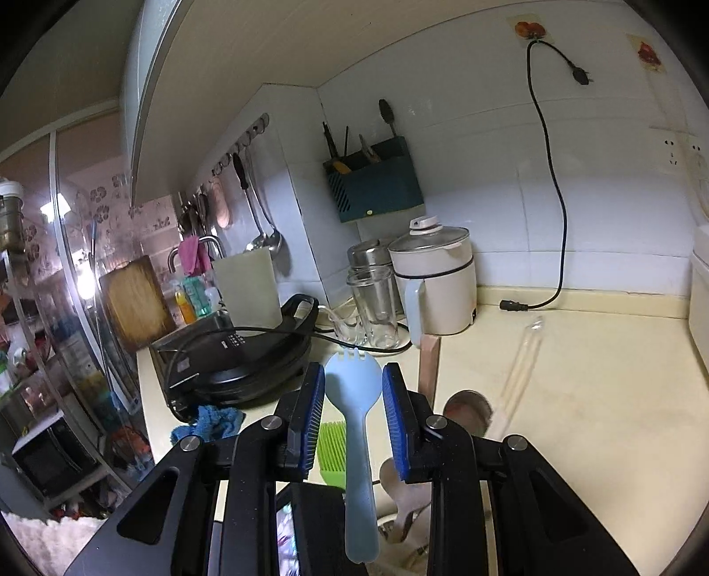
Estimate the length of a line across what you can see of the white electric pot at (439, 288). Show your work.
Real span ≈ 23.3 cm
Edge pixels: (423, 216), (451, 335)
Span in pixels = √((451 - 423)² + (335 - 216)²) = 122 px
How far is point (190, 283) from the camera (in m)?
1.20
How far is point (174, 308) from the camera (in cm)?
118.1
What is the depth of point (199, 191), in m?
0.99
